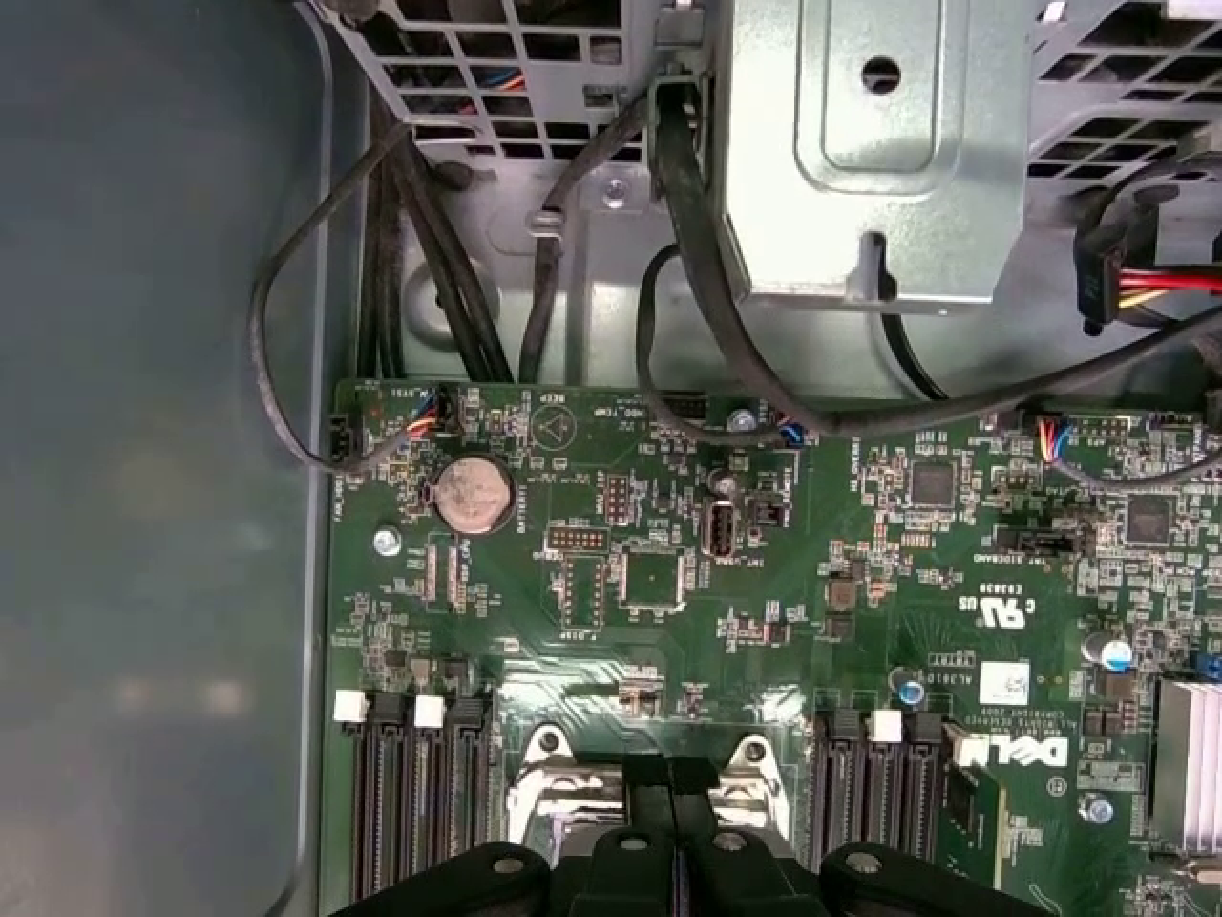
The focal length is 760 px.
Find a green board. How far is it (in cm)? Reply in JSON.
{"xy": [871, 564], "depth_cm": 20.3}
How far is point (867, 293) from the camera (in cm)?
12.4
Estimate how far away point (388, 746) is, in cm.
20.2
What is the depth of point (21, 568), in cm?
10.5
